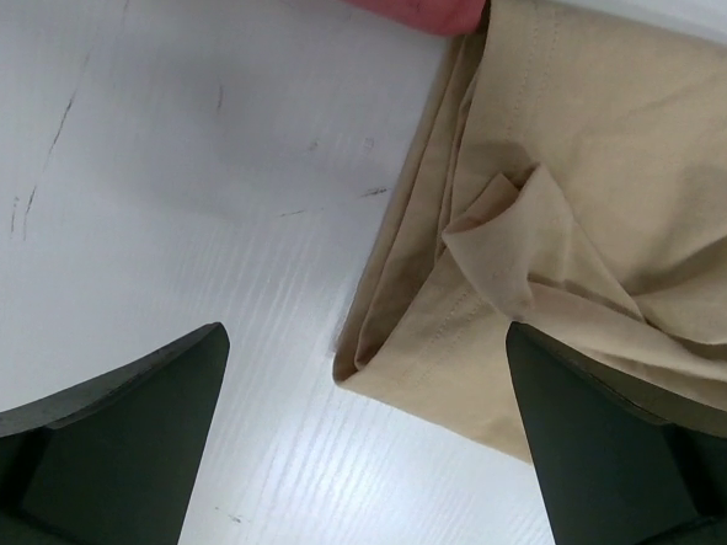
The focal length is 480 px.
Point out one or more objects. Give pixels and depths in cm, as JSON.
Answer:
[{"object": "white table", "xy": [159, 160], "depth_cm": 18.1}]

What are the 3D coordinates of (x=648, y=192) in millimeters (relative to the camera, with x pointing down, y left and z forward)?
(-31, -109, 182)

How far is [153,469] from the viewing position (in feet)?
0.33

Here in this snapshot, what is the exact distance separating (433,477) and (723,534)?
7.19 inches

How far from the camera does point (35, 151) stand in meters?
0.18

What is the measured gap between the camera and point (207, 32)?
0.17 metres

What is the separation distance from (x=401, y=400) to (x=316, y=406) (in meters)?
0.04

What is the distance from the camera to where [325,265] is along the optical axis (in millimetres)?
194

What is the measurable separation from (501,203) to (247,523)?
0.20 m

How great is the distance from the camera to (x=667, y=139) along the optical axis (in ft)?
0.57

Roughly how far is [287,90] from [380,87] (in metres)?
0.03

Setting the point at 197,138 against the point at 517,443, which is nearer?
the point at 197,138

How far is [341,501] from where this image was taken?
0.778 ft

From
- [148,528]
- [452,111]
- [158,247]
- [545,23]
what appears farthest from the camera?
[158,247]

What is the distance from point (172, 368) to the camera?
0.364 feet

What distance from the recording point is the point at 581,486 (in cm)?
9.8

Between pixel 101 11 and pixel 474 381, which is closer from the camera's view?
pixel 101 11

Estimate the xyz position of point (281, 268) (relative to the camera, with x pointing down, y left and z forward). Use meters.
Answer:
(-0.001, 0.033, 0.195)
